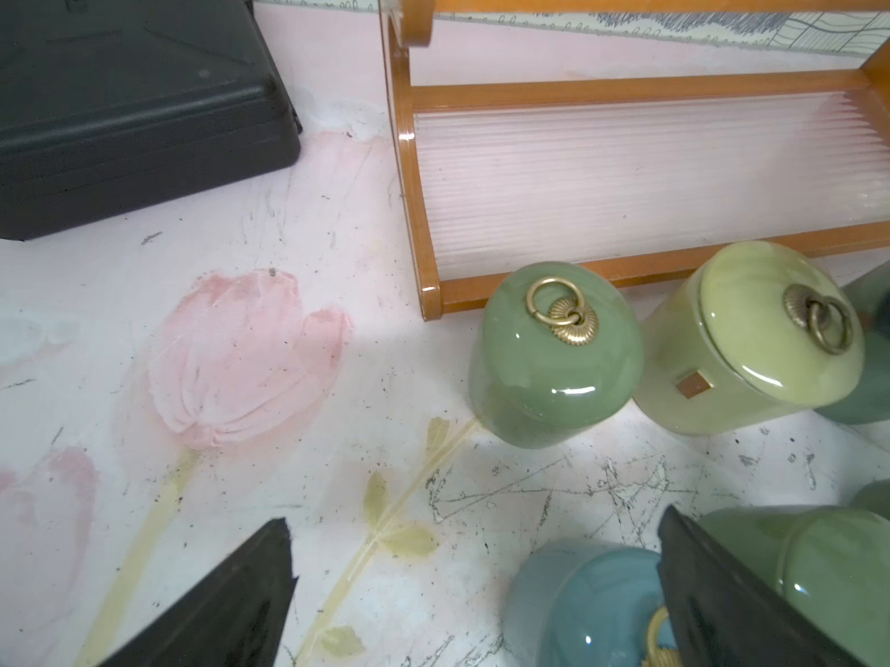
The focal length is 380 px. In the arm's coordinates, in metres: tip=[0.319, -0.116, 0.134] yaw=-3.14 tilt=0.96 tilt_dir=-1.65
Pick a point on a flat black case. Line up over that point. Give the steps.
Flat black case: at (106, 112)
Going straight down, the gripper lands at: (451, 540)
Offset right in the picture ≈ -0.201 m
Offset up in the picture ≈ 0.195 m
Picture right, in the arm's axes = (cos(yaw), sin(yaw)) = (cos(-3.14), sin(-3.14)) = (-1.000, -0.002)
Picture up, in the arm's axes = (-sin(yaw), cos(yaw)) = (0.002, -1.000)
Move = offset right × picture right + offset up × picture up = -0.201 × (-1.000, -0.002) + 0.195 × (0.002, -1.000) = (0.201, -0.195) m
Target = tip + move = (0.319, -0.116) + (0.201, -0.195) = (0.520, -0.311) m
Length of the move = √(0.201² + (-0.195)²) = 0.280 m
Already lined up (within 0.02 m)? 0.280 ≥ 0.02, so no
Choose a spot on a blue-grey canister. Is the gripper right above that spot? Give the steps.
Blue-grey canister: at (584, 600)
Going straight down, the gripper lands at: (451, 540)
Offset right in the picture ≈ 0.041 m
Offset up in the picture ≈ -0.016 m
Picture right, in the arm's axes = (cos(yaw), sin(yaw)) = (cos(-3.14), sin(-3.14)) = (-1.000, -0.002)
Picture up, in the arm's axes = (-sin(yaw), cos(yaw)) = (0.002, -1.000)
Move = offset right × picture right + offset up × picture up = 0.041 × (-1.000, -0.002) + (-0.016) × (0.002, -1.000) = (-0.041, 0.016) m
Target = tip + move = (0.319, -0.116) + (-0.041, 0.016) = (0.278, -0.100) m
Length of the move = √((-0.041)² + 0.016²) = 0.044 m
Lined up (within 0.02 m)? 0.044 ≥ 0.02, so no
